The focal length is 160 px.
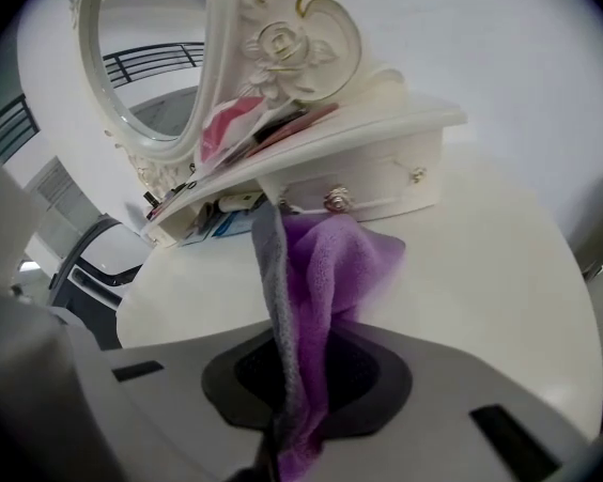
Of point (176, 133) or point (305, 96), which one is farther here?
point (176, 133)

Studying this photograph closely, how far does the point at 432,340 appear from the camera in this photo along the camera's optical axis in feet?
0.236

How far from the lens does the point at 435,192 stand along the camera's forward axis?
0.377 ft

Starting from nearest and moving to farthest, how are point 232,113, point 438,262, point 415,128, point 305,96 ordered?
1. point 415,128
2. point 438,262
3. point 232,113
4. point 305,96

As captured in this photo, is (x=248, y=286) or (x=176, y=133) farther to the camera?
(x=176, y=133)

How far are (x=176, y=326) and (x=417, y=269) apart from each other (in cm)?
29.2

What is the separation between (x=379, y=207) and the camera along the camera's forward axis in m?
0.134

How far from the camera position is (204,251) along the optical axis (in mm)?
276

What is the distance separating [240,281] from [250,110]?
192 millimetres

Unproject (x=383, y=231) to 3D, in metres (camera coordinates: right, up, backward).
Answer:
(0.075, 0.009, -0.138)

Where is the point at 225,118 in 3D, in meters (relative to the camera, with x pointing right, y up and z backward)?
(-0.083, 0.131, -0.141)

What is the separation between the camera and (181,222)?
40.6 centimetres

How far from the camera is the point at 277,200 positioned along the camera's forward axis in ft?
0.565

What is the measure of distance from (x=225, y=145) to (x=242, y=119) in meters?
0.035

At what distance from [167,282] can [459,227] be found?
46.0 centimetres

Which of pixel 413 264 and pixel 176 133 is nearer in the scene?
pixel 413 264

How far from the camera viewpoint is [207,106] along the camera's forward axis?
18.8 cm

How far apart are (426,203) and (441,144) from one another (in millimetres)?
56

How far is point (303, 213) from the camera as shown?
168 millimetres

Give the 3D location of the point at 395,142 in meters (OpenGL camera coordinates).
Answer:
(0.062, 0.066, -0.089)

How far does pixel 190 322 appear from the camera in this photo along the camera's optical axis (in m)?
0.176

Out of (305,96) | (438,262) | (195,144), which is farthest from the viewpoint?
(195,144)

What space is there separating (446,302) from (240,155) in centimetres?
23.7
